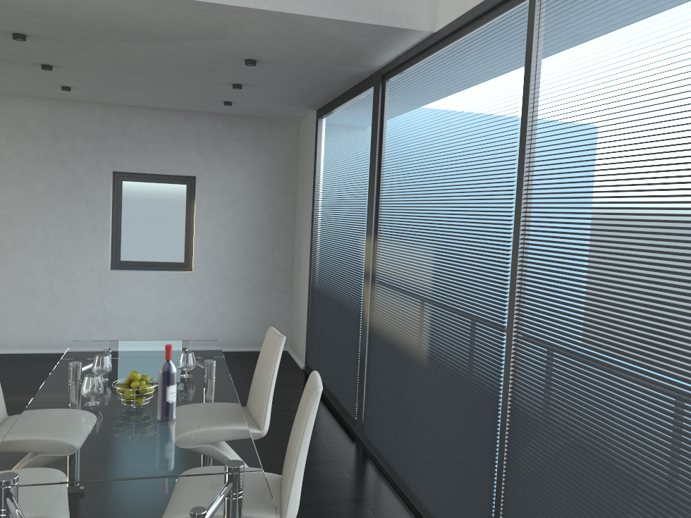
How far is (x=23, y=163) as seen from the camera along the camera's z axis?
6.52 metres

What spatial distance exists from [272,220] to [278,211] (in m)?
0.13

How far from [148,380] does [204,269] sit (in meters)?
4.32

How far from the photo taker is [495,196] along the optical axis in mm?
2870

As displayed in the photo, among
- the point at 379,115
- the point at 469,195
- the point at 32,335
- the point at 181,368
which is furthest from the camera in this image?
the point at 32,335

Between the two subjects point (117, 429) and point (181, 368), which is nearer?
point (117, 429)

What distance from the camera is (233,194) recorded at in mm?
7128

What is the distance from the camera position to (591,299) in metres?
2.15

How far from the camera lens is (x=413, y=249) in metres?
3.81

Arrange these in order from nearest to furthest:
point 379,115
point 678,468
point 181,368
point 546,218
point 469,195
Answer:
point 678,468 → point 546,218 → point 469,195 → point 181,368 → point 379,115

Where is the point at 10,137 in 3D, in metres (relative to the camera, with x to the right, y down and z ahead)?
(-3.49, -1.26, 6.47)

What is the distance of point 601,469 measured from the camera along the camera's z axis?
2091 mm

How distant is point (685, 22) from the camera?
1.80 m

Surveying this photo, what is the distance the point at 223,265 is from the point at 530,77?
5146 millimetres

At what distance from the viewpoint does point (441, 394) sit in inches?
129

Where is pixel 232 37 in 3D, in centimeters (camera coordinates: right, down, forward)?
(-69, -136, 382)

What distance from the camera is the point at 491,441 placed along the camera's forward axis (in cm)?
278

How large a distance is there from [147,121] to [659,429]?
6.19 m

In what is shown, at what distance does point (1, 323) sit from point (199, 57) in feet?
13.2

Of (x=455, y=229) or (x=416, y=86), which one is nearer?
(x=455, y=229)

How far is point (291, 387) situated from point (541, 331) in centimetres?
378

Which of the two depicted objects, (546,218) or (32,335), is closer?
(546,218)

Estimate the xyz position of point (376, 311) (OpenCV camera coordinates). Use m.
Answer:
(0.21, 0.37, 4.39)
